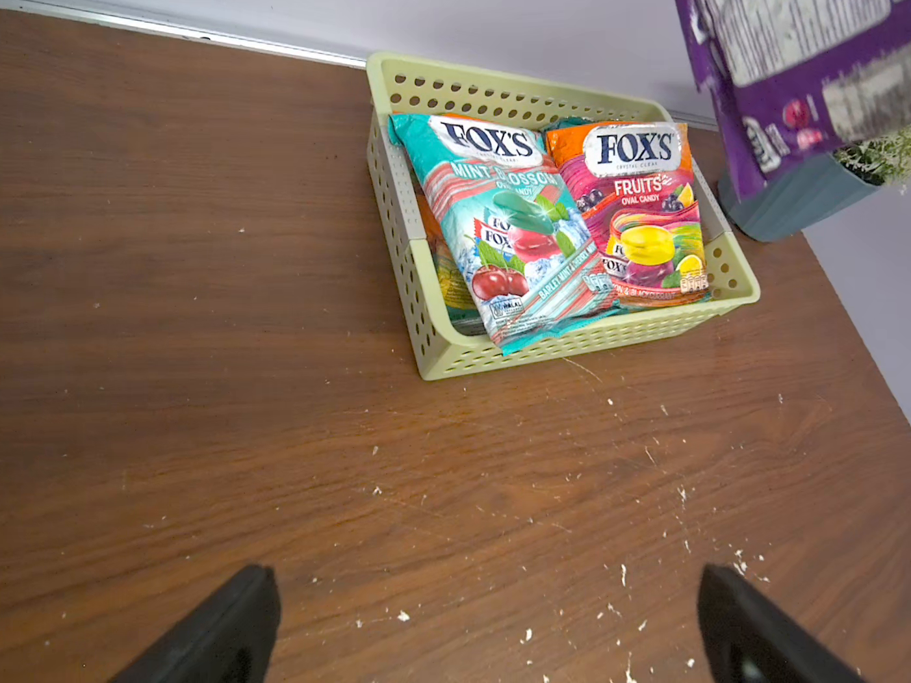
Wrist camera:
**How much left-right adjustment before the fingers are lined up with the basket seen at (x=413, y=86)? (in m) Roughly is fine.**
That's 0.05 meters left.

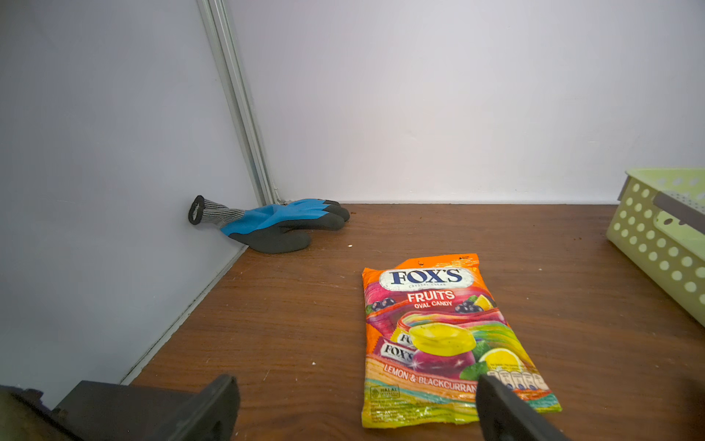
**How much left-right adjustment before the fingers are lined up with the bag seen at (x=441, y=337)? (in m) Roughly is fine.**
That's 0.08 meters right.

